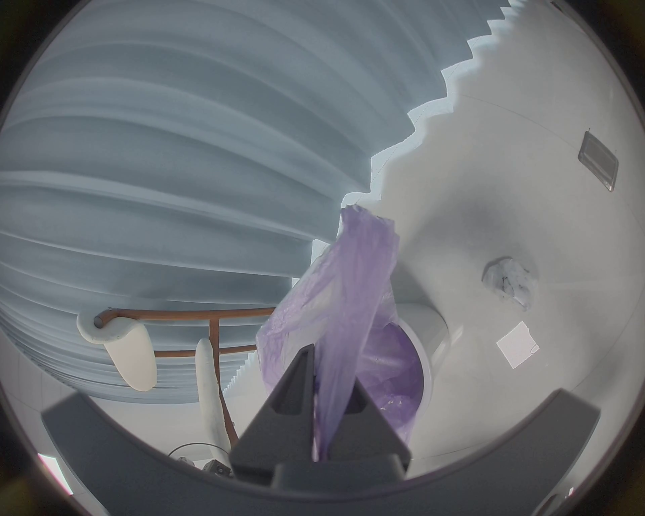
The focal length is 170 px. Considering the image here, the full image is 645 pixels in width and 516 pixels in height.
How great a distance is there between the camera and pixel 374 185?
0.545 m

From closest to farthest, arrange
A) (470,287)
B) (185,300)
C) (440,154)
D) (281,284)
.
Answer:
(470,287) < (440,154) < (185,300) < (281,284)

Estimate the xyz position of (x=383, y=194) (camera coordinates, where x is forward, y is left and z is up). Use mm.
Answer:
(517, -197, 207)

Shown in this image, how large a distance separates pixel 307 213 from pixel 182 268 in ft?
1.572

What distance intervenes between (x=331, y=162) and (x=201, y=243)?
0.425 metres

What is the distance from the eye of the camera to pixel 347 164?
434 mm

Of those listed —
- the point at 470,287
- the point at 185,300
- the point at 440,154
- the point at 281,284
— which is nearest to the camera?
the point at 470,287

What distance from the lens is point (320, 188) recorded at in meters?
0.524

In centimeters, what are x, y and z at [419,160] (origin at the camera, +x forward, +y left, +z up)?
(42.3, -28.5, 28.8)

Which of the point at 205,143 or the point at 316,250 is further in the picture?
the point at 316,250

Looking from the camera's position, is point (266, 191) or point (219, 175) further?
point (266, 191)

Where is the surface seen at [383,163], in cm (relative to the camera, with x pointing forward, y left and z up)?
(51.7, -20.7, 32.1)

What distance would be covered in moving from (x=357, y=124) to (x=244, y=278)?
2.142 feet

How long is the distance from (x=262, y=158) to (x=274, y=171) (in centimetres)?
5.1

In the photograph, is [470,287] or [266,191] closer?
[470,287]

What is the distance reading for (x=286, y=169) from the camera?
1.447 ft

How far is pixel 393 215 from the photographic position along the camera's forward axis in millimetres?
482

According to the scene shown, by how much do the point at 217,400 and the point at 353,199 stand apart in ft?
2.317

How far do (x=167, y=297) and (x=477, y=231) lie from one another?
3.028 ft

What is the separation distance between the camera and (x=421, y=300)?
0.395 meters

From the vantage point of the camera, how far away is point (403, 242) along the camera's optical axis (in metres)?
0.452

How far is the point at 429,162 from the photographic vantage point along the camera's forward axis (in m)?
0.400

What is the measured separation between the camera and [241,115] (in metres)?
0.244
